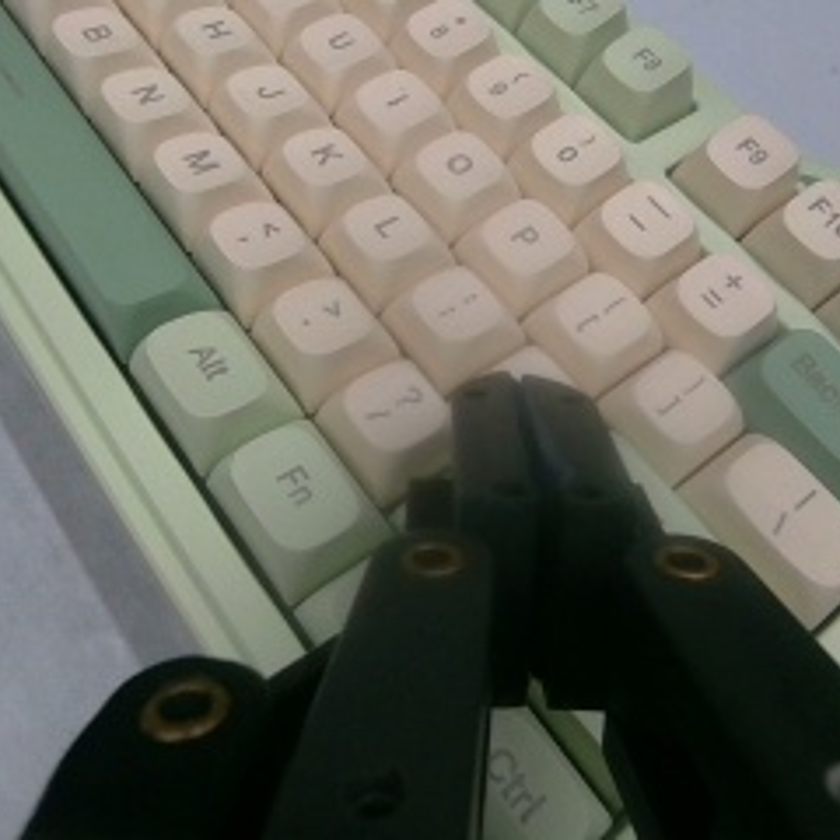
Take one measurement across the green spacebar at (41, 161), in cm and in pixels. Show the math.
Actual span ≈ 1.7 cm
Endpoints: (6, 185), (90, 129)
Span in the image = √((90 - 6)² + (185 - 129)²) = 101 px
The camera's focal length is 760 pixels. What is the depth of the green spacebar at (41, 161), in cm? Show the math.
Depth = focal length × actual span / span in the image = 760 × 1.7 / 101 = 12.8 cm
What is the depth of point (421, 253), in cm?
12.5
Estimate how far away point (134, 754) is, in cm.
5.5
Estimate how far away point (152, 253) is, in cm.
11.9
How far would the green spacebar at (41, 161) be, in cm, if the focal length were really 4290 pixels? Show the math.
Depth = focal length × actual span / span in the image = 4290 × 1.7 / 101 = 72.2 cm
